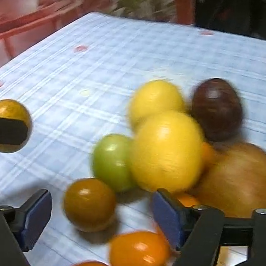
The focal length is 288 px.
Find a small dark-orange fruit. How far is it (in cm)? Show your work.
Pixel: (89, 204)
Opposite edges: (62, 205), (117, 205)
Span in the image = 117 − 62 = 55 px
Real span ≈ 4.0 cm
Depth = focal length × real span ÷ span in the image = 288 × 4.0 ÷ 55 = 20.9 cm
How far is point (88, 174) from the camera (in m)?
0.272
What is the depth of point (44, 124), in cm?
34.5
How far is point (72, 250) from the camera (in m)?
0.212
